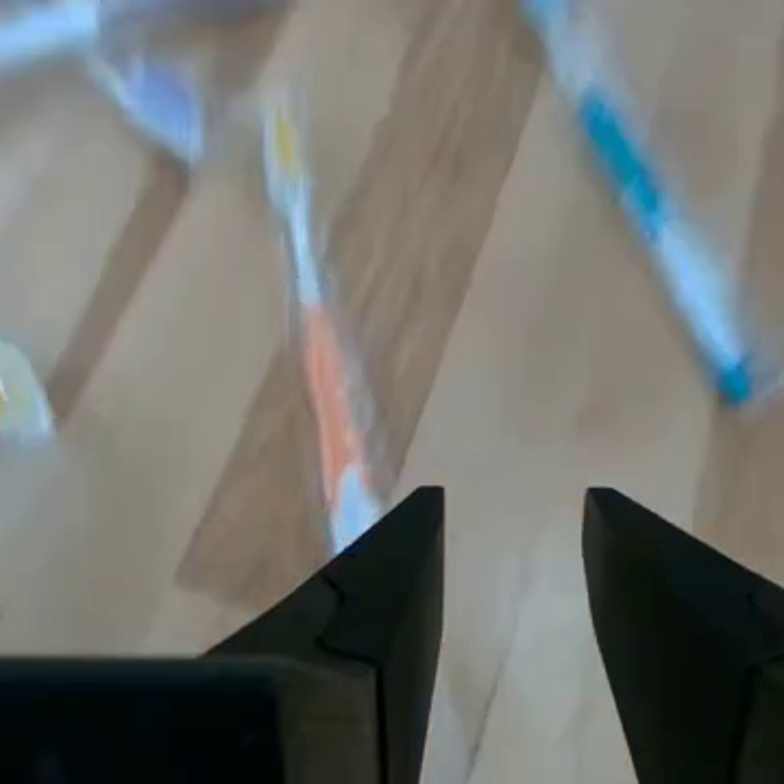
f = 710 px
[request] Suppose someone pokes the blue-and-white toothbrush seen at x=693, y=275 so it slides left in the picture; does it go toward the centre or away from the centre of the frame?
[A] toward the centre
[B] away from the centre
[reply] A
[request] Turn this photo 90° to the right: does the blue-and-white toothbrush seen at x=693, y=275 end up above or below the orange-and-white toothbrush seen at x=329, y=366?
[A] below
[B] above
[reply] A
